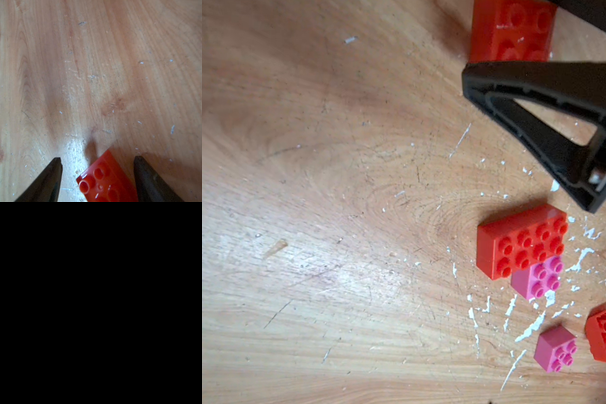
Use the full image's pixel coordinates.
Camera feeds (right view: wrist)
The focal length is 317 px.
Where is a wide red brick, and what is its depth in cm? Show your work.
Location: (521, 244)
Endpoints: (513, 214), (531, 266)
Apparent size = √((531 − 513)² + (266 − 214)²) = 55 px
True size ≈ 3.6 cm
Depth = focal length × true size ÷ apparent size = 317 × 3.6 ÷ 55 = 20.7 cm
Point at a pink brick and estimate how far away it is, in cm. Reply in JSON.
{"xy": [537, 276], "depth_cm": 22.9}
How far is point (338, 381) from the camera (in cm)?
21.2
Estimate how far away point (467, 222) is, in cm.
20.6
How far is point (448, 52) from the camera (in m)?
0.154
